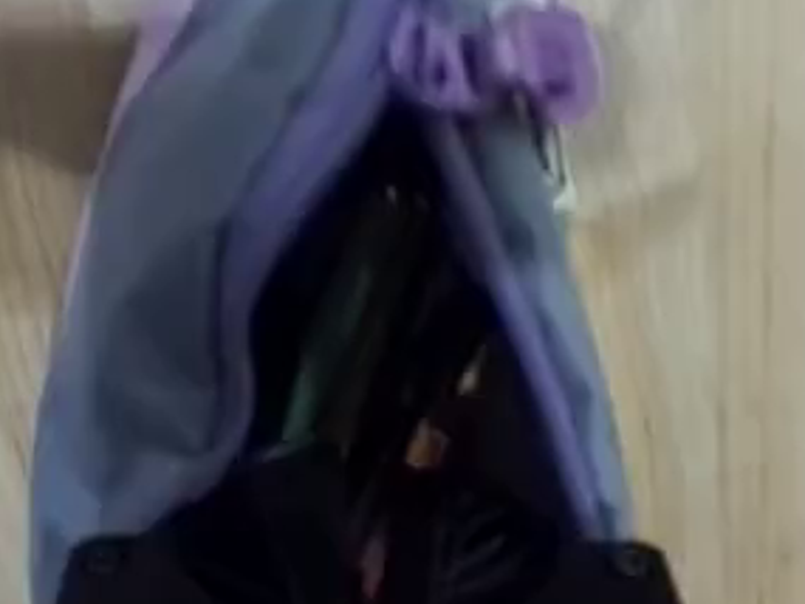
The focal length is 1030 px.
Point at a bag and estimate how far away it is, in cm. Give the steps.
Position in the image: (365, 66)
Edges: (73, 281), (563, 247)
Span in pixels = √((563 - 73)² + (281 - 247)²) = 491 px
Physical span ≈ 8.9 cm
Depth = focal length · physical span / span in pixels = 1030 · 8.9 / 491 = 18.7 cm
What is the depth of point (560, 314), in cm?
18.5
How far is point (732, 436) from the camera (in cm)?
28.7
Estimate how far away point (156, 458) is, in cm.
18.4
